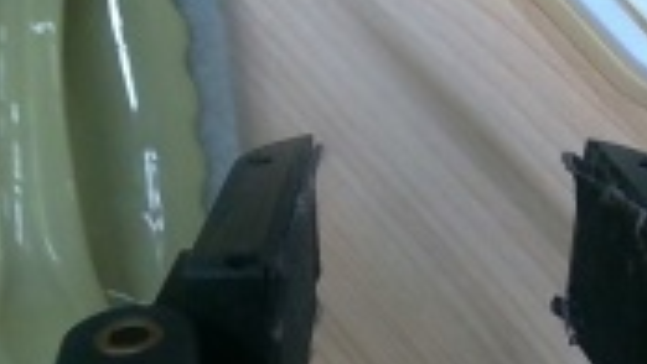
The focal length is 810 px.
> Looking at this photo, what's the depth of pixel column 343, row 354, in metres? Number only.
0.198
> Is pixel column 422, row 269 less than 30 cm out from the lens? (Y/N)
Y
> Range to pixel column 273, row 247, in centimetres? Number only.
8.0
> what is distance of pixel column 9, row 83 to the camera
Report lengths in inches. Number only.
6.0
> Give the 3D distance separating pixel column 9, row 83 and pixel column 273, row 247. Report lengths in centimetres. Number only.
9.4
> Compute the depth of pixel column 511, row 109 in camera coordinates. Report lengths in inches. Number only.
8.6
